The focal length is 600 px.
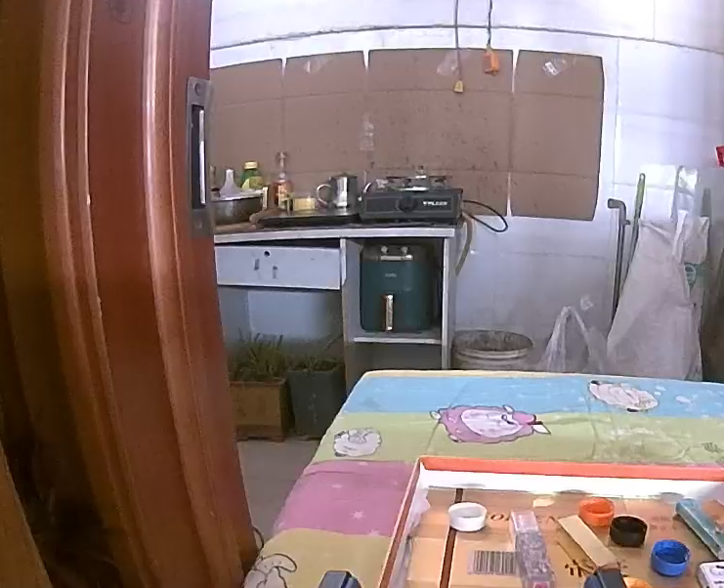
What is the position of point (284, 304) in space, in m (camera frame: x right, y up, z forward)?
(-0.288, -0.032, 2.241)

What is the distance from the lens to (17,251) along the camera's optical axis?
27.0 cm

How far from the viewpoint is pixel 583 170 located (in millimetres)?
2148

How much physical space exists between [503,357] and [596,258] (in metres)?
0.57

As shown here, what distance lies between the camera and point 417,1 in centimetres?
215.7

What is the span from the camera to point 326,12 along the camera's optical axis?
7.324 ft

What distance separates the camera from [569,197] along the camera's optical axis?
2174 millimetres

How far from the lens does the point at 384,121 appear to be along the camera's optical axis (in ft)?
7.43

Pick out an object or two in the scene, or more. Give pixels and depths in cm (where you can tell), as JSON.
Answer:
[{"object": "teal tube", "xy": [708, 529], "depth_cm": 38.6}, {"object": "clear box", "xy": [532, 556]}]

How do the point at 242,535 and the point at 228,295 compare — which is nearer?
the point at 242,535

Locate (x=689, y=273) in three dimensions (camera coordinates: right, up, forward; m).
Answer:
(0.880, 0.088, 1.474)

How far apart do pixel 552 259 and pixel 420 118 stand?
29.00 inches

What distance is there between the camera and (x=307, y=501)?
19.85 inches

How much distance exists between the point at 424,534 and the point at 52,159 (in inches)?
14.55

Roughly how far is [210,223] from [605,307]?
6.604 ft

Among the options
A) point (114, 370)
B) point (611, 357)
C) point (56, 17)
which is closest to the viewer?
point (56, 17)

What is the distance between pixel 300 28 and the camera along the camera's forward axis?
89.26 inches

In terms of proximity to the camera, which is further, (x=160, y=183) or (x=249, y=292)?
(x=249, y=292)
